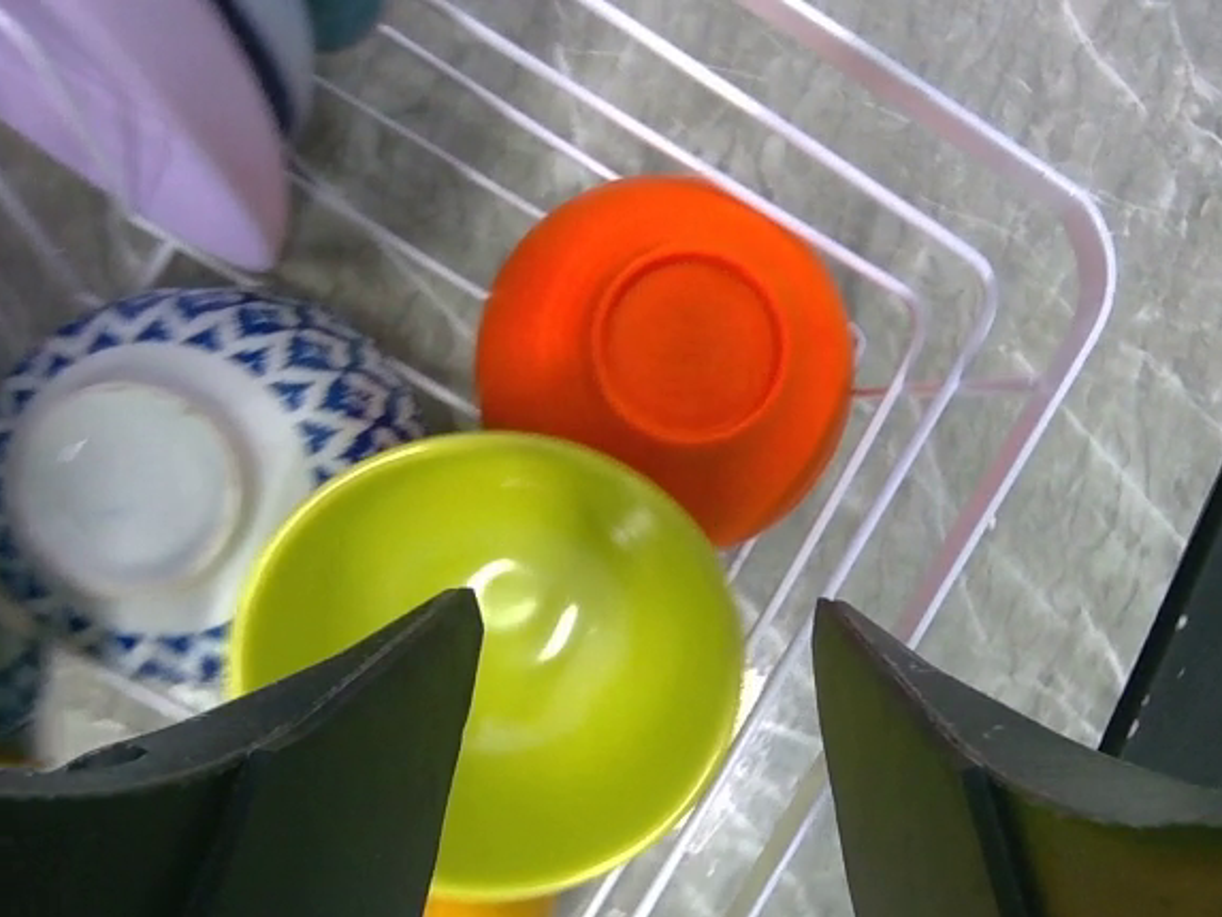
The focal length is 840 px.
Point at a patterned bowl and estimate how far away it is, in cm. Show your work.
Pixel: (165, 427)
Endpoints: (43, 625), (293, 302)
Apparent size = sqrt((293 - 43)^2 + (625 - 302)^2) = 408 px
Actual size ≈ 10.0 cm
Distance from the camera = focal length * actual size / apparent size = 840 * 10.0 / 408 = 20.6 cm
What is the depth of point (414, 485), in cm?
17.9
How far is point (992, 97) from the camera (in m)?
0.277
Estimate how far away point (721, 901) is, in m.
0.285
